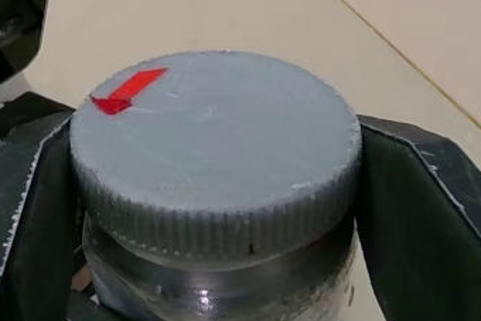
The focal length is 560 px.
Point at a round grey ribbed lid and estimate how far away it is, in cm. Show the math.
Position in the image: (228, 164)
Edge pixels: (72, 156), (358, 156)
Size in pixels = 358 − 72 = 286 px
True size ≈ 4.3 cm
Depth = focal length × true size ÷ size in pixels = 560 × 4.3 ÷ 286 = 8.4 cm
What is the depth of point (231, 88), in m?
0.100
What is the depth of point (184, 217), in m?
0.075
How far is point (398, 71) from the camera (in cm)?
39.9
